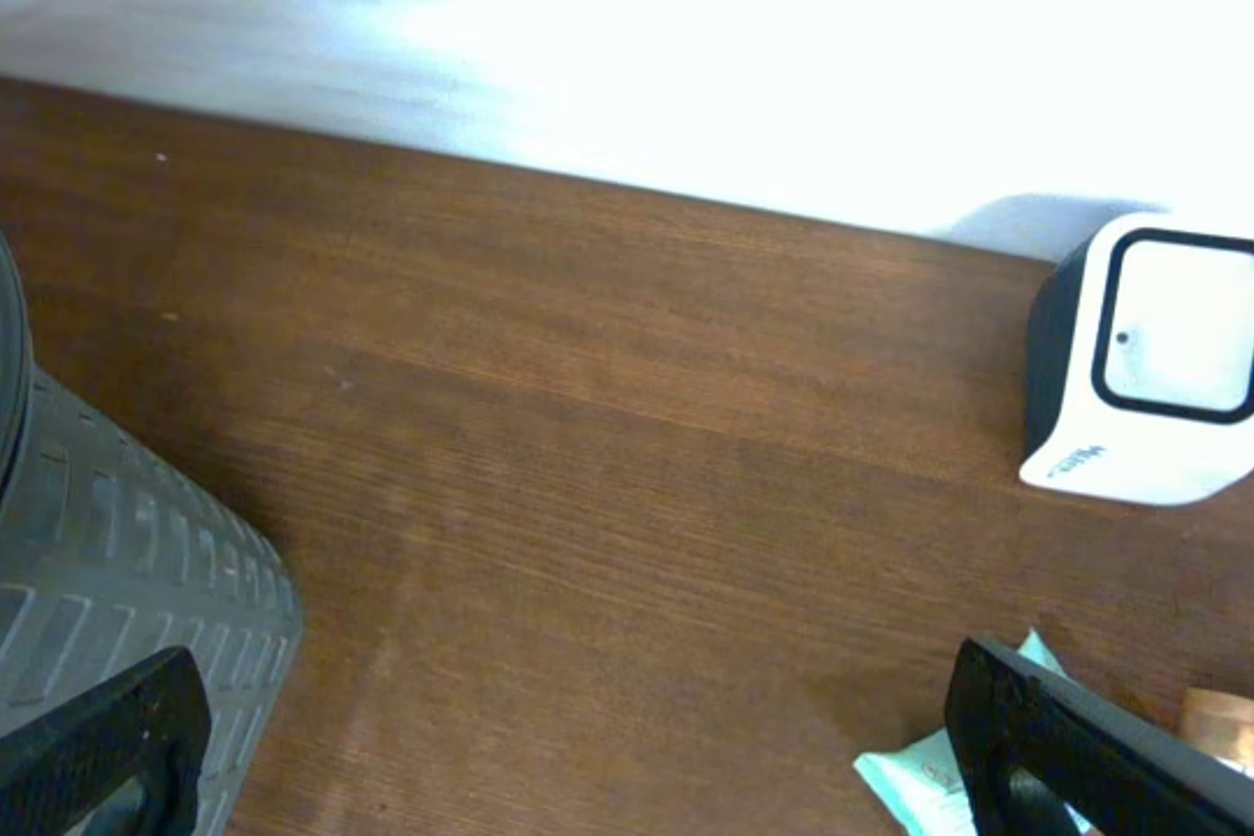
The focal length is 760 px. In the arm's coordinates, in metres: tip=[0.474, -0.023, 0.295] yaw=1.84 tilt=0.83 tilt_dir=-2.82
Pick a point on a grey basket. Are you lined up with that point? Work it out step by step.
Grey basket: pixel (40, 558)
Where the gripper would land if lowered straight down: (612, 709)
Gap right in the picture: about -0.134 m
Gap up in the picture: about 0.030 m
Picture right, in the arm's axes = (cos(yaw), sin(yaw)) = (cos(1.84), sin(1.84)) = (-0.266, 0.964)
Picture up, in the arm's axes = (-sin(yaw), cos(yaw)) = (-0.964, -0.266)
Move = gap right * picture right + gap up * picture up = -0.134 * (-0.266, 0.964) + 0.030 * (-0.964, -0.266) = (0.007, -0.137) m
Goal = tip + move = (0.474, -0.023) + (0.007, -0.137) = (0.481, -0.160) m
Distance to move = sqrt(0.007^2 + (-0.137)^2) = 0.137 m
Lined up (within 0.02 m)? 0.137 >= 0.02, so no
